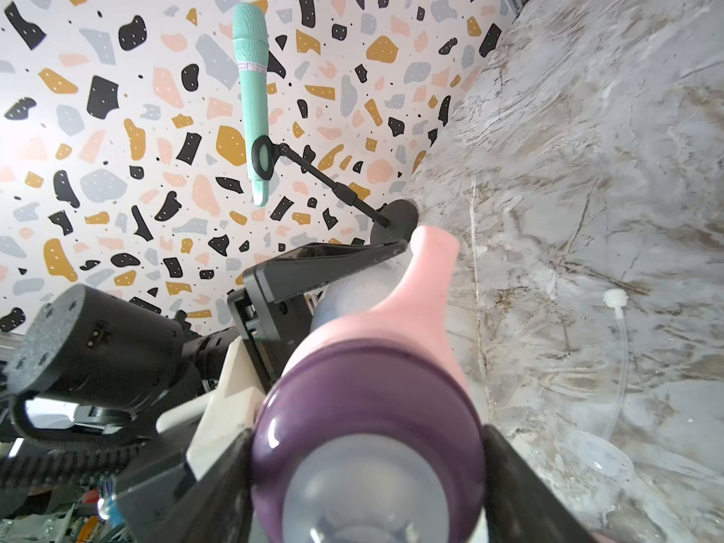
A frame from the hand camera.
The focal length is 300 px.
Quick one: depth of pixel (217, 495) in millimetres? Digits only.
73
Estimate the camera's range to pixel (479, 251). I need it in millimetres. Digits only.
434
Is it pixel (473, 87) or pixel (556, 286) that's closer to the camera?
pixel (556, 286)
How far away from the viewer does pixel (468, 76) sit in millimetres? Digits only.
651
